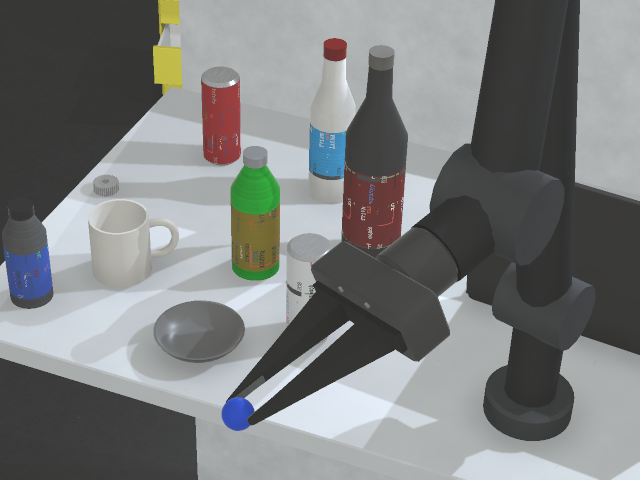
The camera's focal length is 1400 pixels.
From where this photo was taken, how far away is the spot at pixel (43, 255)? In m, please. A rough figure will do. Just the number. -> 1.7
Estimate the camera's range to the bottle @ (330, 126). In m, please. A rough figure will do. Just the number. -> 1.8
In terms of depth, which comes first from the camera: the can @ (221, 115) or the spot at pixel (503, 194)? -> spot at pixel (503, 194)
